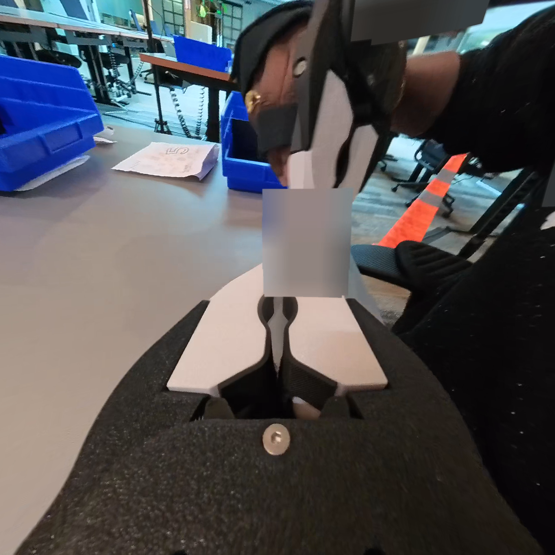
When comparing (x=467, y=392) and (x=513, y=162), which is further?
(x=513, y=162)

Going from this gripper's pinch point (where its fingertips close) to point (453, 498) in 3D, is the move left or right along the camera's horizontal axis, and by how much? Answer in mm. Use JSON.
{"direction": "right", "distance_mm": 31}

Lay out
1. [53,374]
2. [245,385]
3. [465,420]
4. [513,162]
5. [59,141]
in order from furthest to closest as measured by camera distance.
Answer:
[59,141], [513,162], [465,420], [53,374], [245,385]

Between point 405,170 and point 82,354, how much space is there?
13.733 feet

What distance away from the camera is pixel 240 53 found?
15.5 cm

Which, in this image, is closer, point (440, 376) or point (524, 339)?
point (524, 339)

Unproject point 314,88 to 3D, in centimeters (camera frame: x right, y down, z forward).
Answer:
(1.8, -9.3, 11.5)

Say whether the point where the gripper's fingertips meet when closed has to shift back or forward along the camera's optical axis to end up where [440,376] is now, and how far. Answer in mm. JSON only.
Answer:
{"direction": "forward", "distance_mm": 58}

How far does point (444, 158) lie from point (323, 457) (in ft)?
9.487

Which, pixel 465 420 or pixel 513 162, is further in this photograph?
pixel 513 162

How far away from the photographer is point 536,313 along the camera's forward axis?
157mm

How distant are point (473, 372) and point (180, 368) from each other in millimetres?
224

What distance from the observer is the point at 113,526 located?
39 mm

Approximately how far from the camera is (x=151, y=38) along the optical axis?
58.31 inches

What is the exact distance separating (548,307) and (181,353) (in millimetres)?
221

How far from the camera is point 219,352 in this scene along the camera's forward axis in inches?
2.92

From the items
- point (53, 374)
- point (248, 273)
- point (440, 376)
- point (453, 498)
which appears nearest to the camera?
point (453, 498)

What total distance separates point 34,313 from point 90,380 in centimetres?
7.8

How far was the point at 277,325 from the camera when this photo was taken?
0.679ft

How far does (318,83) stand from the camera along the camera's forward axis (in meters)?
0.116

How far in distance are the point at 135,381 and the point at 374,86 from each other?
0.624ft

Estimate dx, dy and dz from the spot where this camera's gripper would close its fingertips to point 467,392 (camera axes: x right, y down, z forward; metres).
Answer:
(0.148, 0.098, 0.037)

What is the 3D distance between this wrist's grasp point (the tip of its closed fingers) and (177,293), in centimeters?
11.6

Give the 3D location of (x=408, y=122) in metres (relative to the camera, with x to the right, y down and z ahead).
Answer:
(0.165, -0.194, 0.292)

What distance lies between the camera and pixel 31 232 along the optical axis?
0.237 m

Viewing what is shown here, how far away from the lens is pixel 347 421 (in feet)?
0.172

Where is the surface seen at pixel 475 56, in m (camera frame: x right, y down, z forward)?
(0.218, -0.243, 0.257)
